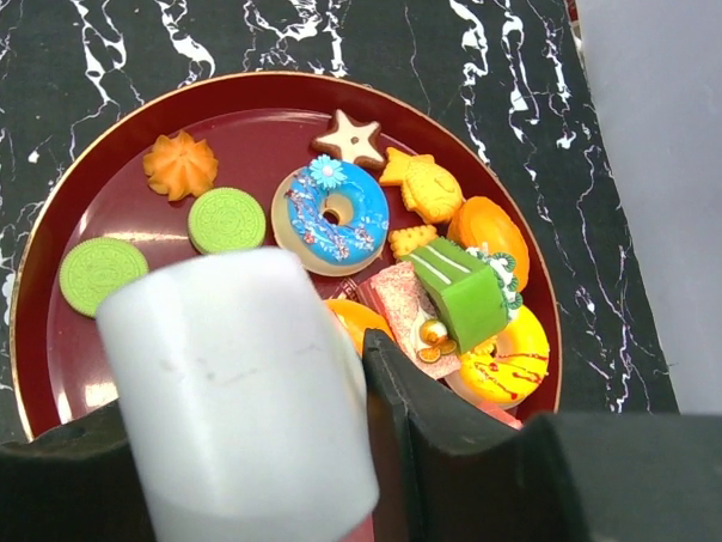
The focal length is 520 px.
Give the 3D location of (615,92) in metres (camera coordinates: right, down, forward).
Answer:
(0.222, -0.157, 0.471)

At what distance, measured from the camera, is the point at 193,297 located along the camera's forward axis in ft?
0.274

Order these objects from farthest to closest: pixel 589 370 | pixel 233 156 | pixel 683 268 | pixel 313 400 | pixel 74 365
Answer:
pixel 683 268
pixel 589 370
pixel 233 156
pixel 74 365
pixel 313 400

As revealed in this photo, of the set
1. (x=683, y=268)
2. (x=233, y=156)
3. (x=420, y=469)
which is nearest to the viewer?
(x=420, y=469)

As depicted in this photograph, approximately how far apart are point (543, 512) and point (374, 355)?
0.272ft

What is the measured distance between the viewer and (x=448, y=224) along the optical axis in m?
0.338

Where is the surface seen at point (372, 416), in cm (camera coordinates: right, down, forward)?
(0.2, 2.9, 10.5)

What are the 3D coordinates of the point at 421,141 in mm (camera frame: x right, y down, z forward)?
(39, -86, 350)

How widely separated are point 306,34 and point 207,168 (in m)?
0.136

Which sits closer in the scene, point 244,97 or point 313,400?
point 313,400

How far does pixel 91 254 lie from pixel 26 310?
0.042 m

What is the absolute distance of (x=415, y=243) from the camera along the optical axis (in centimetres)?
32.7

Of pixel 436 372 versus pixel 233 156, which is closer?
pixel 436 372

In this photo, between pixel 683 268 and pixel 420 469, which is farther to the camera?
pixel 683 268

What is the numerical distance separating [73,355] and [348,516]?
0.722 feet

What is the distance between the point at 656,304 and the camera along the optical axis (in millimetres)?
411

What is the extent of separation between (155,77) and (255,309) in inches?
11.33

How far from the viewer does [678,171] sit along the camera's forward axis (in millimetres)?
406

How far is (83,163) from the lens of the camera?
0.867 feet

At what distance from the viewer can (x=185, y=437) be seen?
77mm

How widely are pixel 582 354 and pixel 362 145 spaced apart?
0.203 meters

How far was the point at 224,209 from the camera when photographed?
0.964 feet

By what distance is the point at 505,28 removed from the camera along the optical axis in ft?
1.422
